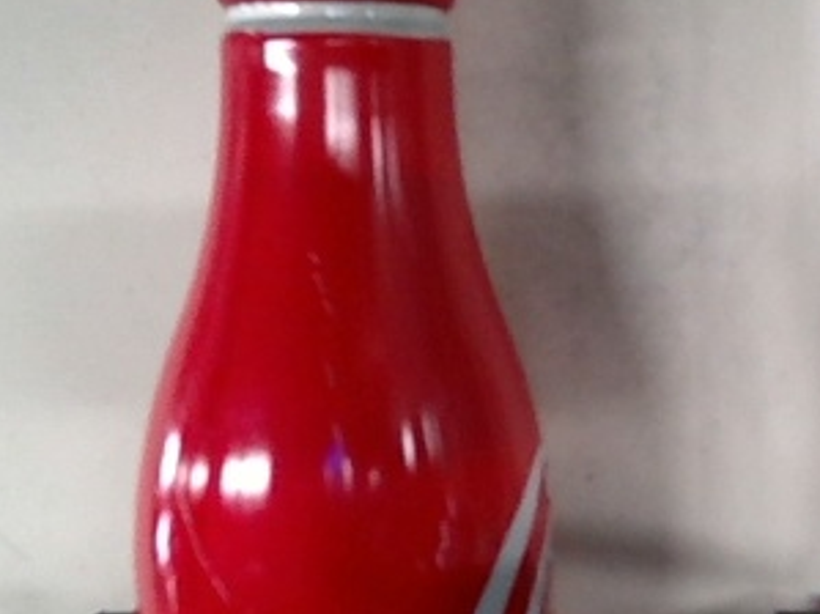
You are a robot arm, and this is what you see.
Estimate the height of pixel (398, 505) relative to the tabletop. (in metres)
0.052 m.
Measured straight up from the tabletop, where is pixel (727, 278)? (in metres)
0.000 m.
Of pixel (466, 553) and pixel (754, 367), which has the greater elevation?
Pixel (466, 553).
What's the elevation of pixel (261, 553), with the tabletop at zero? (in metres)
0.057 m.
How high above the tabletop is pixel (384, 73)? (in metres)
0.042 m.
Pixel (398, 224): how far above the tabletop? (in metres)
0.043 m.
